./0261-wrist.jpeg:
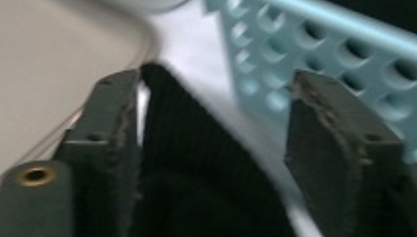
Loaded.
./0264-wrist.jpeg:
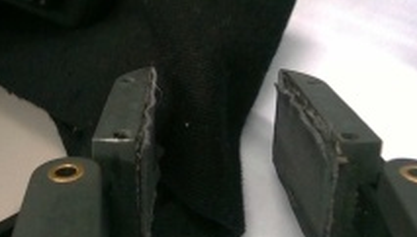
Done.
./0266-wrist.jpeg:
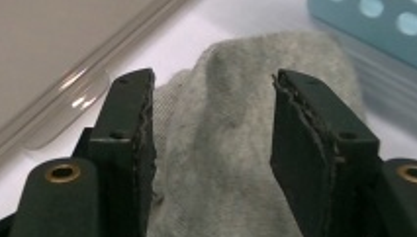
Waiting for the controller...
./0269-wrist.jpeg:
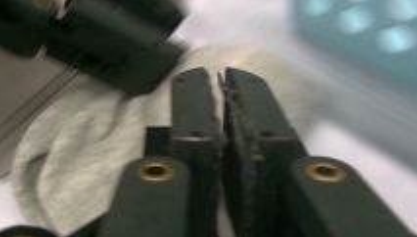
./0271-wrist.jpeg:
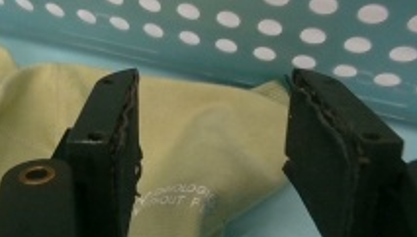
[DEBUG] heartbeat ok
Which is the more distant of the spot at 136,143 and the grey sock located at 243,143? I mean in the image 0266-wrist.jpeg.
The grey sock located at 243,143
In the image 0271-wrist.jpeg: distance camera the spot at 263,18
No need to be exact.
15 centimetres
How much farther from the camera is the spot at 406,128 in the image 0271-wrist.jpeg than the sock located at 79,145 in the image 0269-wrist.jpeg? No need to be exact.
5 centimetres
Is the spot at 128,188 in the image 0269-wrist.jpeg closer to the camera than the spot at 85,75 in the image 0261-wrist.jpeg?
Yes
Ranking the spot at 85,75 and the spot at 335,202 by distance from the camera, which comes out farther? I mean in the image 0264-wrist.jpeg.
The spot at 85,75
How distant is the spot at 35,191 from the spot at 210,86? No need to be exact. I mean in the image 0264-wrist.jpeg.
4 centimetres
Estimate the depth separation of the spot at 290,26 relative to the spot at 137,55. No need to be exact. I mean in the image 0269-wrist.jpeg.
5 centimetres
